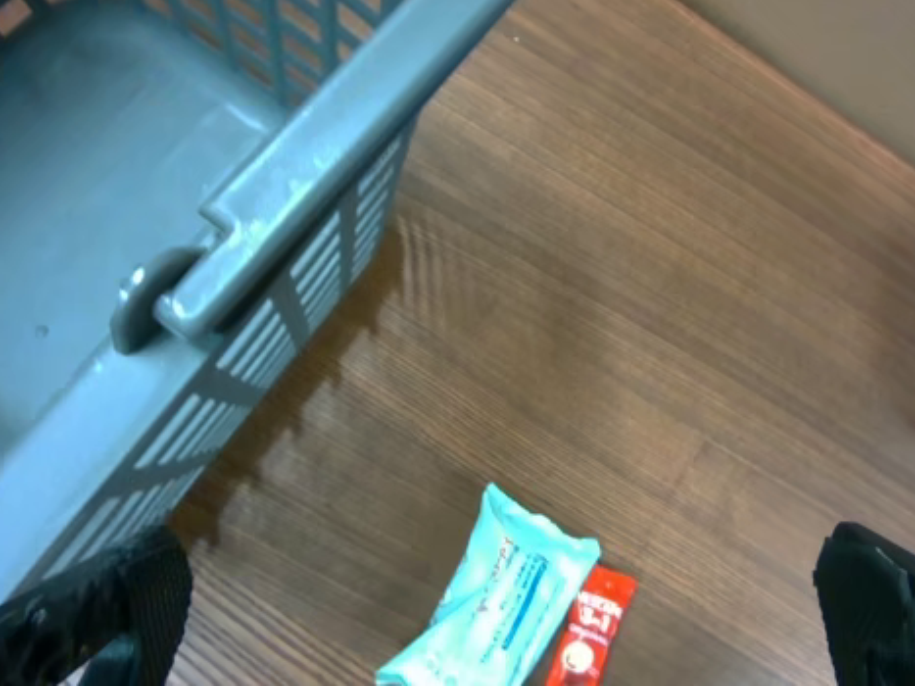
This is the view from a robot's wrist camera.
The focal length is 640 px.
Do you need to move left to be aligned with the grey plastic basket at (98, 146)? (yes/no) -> yes
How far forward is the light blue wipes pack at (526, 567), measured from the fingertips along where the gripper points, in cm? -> 19.7 centimeters
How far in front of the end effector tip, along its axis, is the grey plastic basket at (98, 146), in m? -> 0.303 meters
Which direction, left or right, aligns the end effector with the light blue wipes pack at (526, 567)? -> right
